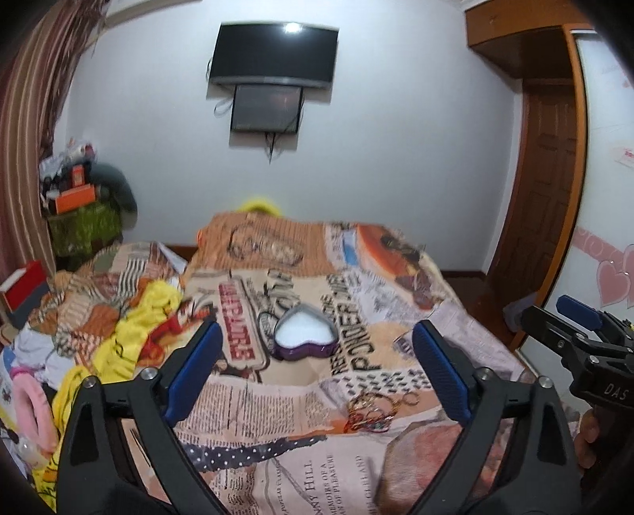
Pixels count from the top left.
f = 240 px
(1) Is the heart-shaped box @ 305,337 over 7in across? Reply YES or NO.
Solution: NO
(2) Given the location of the heart-shaped box @ 305,337, what camera-frame translation (left/right, up/down, forward/back) would bring the dark TV @ 274,54 to it? Answer in inches.
Solution: right: 9.1; down: 50.6; back: 26.7
